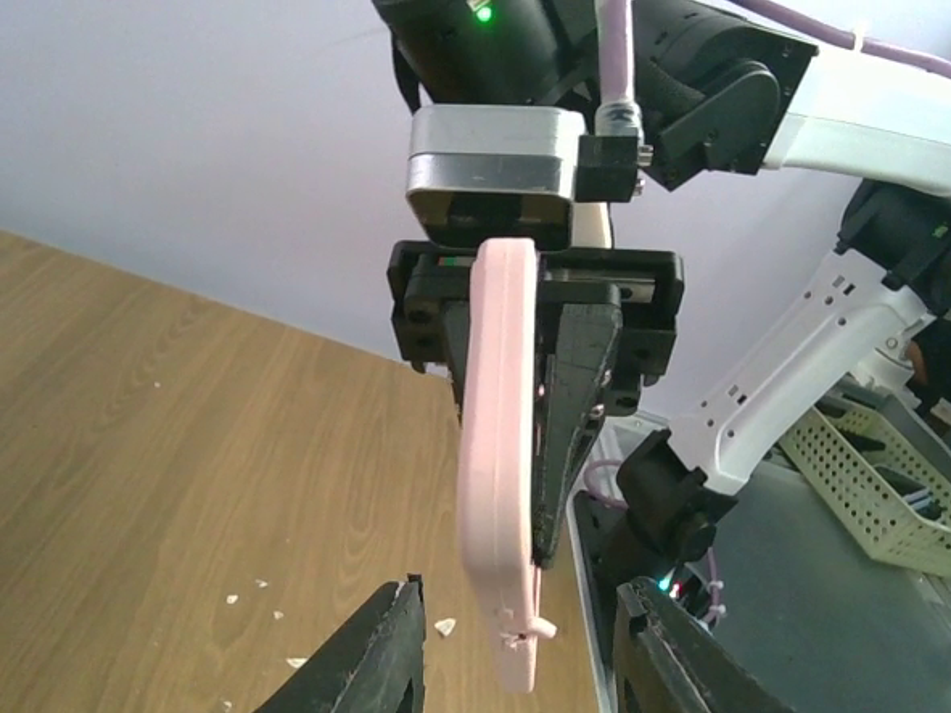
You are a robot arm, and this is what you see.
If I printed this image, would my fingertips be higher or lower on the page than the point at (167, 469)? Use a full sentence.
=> In the image, the fingertips appear lower than the point at (167, 469).
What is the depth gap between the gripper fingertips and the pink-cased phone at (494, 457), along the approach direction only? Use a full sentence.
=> Depth-wise, along the approach, the pink-cased phone at (494, 457) lies in front of the fingers by 1.7 centimetres.
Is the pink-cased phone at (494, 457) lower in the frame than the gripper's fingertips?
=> No.
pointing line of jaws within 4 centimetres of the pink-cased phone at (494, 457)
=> Yes.
